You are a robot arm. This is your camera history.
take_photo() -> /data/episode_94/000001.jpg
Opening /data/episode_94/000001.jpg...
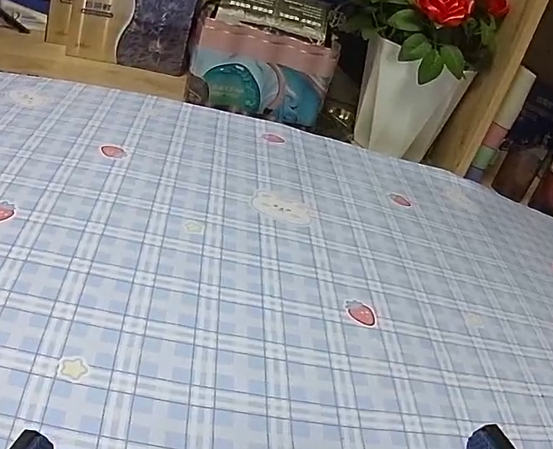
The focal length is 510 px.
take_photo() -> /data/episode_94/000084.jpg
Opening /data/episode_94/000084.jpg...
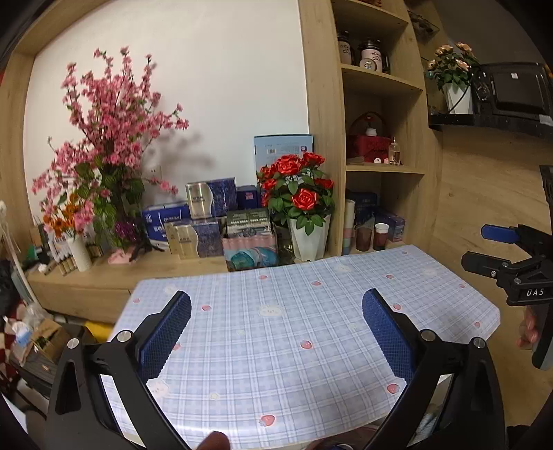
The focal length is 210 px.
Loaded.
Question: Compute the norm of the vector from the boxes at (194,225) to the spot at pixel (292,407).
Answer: approximately 76.5 centimetres

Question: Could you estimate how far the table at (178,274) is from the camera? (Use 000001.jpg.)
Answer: approximately 39.5 centimetres

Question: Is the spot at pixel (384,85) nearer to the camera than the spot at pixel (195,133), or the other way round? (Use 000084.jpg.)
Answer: the spot at pixel (384,85)

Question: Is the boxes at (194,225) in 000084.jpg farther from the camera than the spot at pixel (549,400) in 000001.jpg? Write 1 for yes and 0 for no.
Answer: 1

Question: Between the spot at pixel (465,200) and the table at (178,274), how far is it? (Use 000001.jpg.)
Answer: approximately 49.0 centimetres

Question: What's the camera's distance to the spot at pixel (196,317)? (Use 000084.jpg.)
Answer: approximately 53.6 centimetres

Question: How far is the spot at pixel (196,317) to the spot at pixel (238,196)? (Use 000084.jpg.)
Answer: approximately 57.4 centimetres

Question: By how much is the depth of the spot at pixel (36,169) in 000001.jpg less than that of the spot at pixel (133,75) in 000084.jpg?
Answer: 24.7 centimetres

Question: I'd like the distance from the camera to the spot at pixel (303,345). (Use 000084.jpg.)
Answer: approximately 44.3 centimetres

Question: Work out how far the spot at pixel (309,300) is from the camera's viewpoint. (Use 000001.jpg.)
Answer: approximately 41.9 centimetres

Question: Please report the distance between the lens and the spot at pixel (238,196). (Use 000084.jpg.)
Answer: approximately 94.6 centimetres

